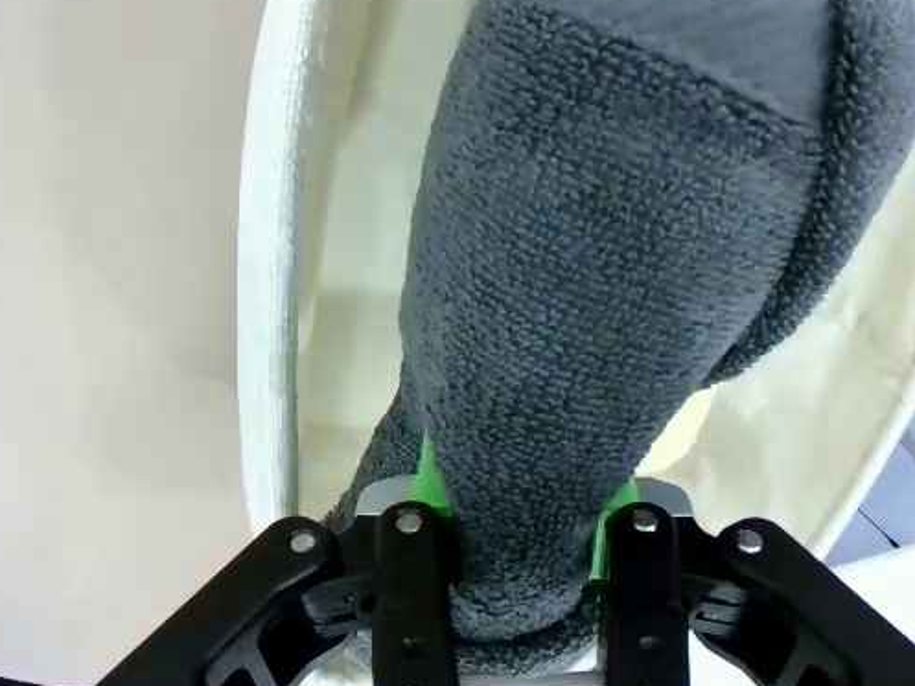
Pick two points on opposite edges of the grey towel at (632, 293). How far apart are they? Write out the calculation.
Real size: about 6.3 cm
Edge pixels: (418, 197), (764, 352)
Size in the image = sqrt((764 - 418)^2 + (352 - 197)^2) = 379 px
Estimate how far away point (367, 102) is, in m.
0.228
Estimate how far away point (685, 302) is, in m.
0.094
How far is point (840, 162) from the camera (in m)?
0.088
